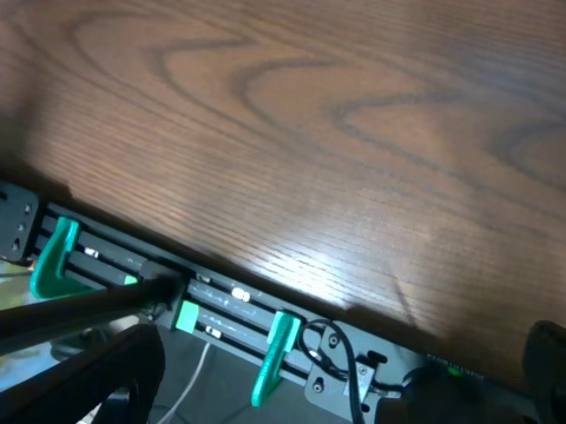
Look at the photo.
Q1. Tell me the sideways distance I'd have to cover to line up with the black rail seen at (219, 295). A rough figure will do.
A1. Left 0.10m.

Q2. If the end effector travels 0.3m straight along where it's pointed, does it stop short of the black rail seen at (219, 295)? Write 1 for yes and 0 for no.
A2. 0

